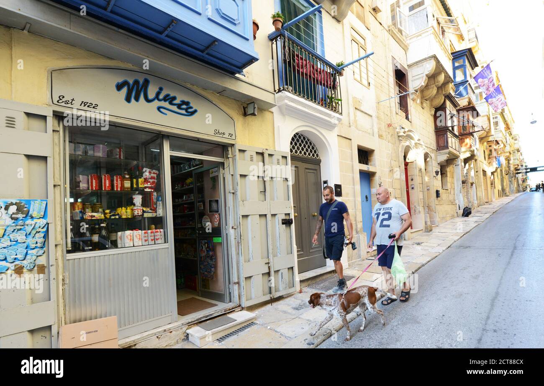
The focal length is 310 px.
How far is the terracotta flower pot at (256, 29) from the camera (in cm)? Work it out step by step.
Edge pixels: (253, 19), (254, 40)
Actual span ≈ 38.1 cm
Apparent span = √((254 − 253)² + (40 − 19)²) = 21 px
Depth = focal length × actual span ÷ apparent span = 310 × 38.1 ÷ 21 = 562.4 cm
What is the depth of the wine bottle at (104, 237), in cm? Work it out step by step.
Edge pixels: (101, 223), (105, 248)
Actual span ≈ 32.5 cm
Apparent span = √((105 − 101)² + (248 − 223)²) = 25 px
Depth = focal length × actual span ÷ apparent span = 310 × 32.5 ÷ 25 = 403.0 cm
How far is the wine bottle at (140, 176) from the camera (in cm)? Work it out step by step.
Edge pixels: (139, 165), (141, 188)
Actual span ≈ 32.9 cm
Apparent span = √((141 − 139)² + (188 − 165)²) = 23 px
Depth = focal length × actual span ÷ apparent span = 310 × 32.9 ÷ 23 = 443.4 cm
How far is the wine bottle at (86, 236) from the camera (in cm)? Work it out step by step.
Edge pixels: (83, 221), (89, 250)
Actual span ≈ 36.1 cm
Apparent span = √((89 − 83)² + (250 − 221)²) = 30 px
Depth = focal length × actual span ÷ apparent span = 310 × 36.1 ÷ 30 = 373.0 cm
